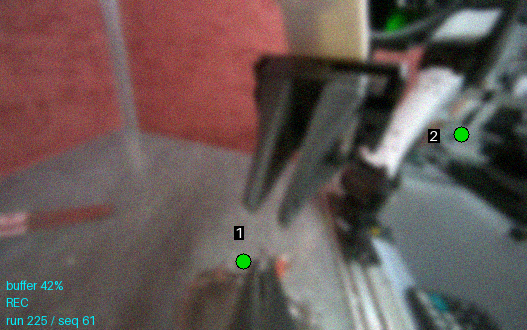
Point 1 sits 12.6 inches from the camera.
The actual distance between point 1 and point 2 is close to 51.8 inches.
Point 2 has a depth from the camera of 38.7 inches.
